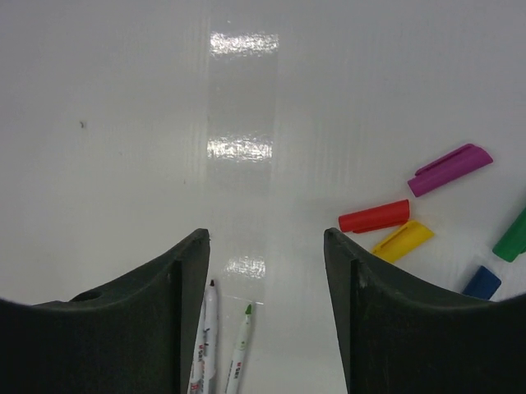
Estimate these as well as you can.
After a quarter turn counterclockwise, is the magenta cap seen at (470, 158) below or above the red cap seen at (389, 215)?
above
Assuming the lens faces north, is the blue cap seen at (485, 283) east or west of the red cap seen at (389, 215)?
east
Would the NumPy slice img[:, img.shape[1] // 2:] include the blue cap seen at (485, 283)?
yes
